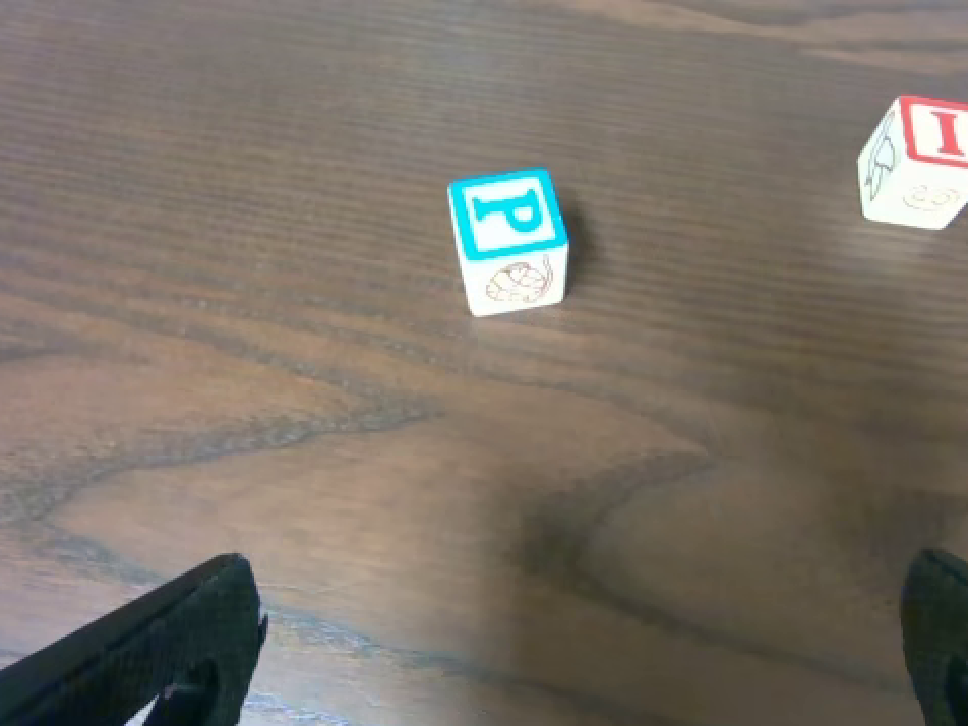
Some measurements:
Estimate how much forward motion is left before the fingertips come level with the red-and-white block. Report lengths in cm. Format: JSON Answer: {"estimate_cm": 14.4}
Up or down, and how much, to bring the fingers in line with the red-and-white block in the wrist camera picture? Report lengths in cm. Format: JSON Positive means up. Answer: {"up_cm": 4.2}
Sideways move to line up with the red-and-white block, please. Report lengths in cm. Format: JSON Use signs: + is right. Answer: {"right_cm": 11.2}
